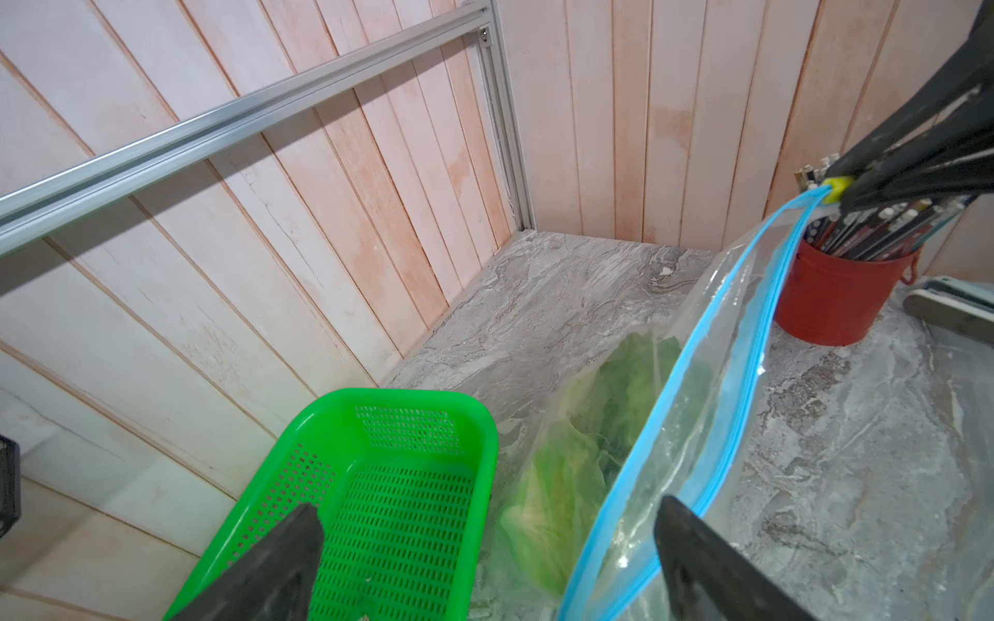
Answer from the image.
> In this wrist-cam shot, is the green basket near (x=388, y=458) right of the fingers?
No
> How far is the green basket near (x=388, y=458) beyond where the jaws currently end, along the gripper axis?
10.4 in
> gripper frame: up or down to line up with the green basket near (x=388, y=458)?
Down
